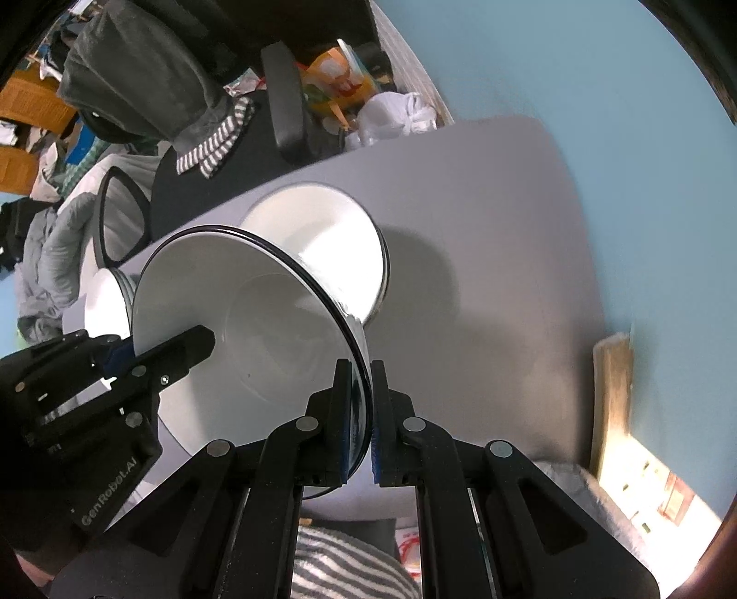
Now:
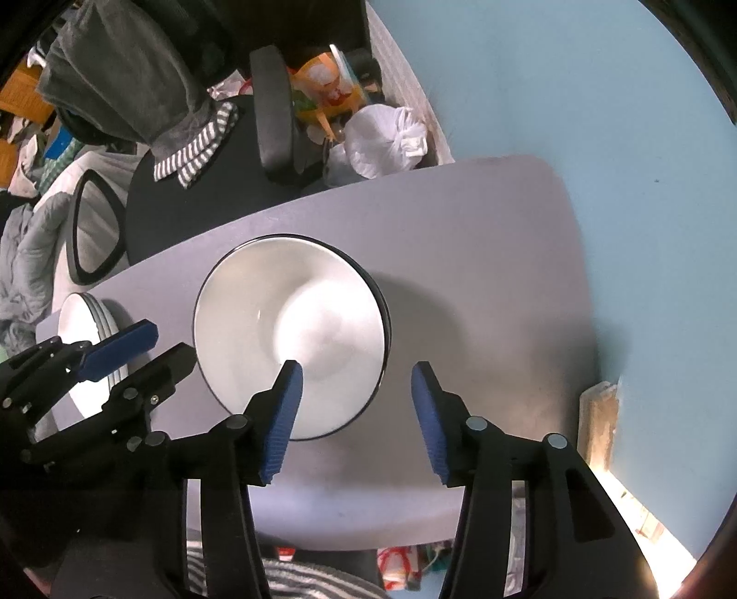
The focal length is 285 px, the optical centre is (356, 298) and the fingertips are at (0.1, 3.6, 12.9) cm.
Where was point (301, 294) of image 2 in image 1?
[313, 239]
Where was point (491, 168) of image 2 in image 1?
[485, 128]
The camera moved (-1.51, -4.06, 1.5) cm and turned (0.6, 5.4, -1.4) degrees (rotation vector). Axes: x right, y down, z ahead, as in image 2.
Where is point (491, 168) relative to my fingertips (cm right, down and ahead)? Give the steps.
Match in image 1: (485, 128)
Lens distortion: too large to triangulate
Depth by eye ~ 20.8 cm
Right of the camera ~ 11.8 cm
Down from the camera ~ -11.3 cm
Offset = (right, down, depth) - fingertips = (11.8, -11.3, 20.8) - (0.1, 3.6, 12.9) = (11.7, -14.9, 7.9) cm
Between the fingers? no
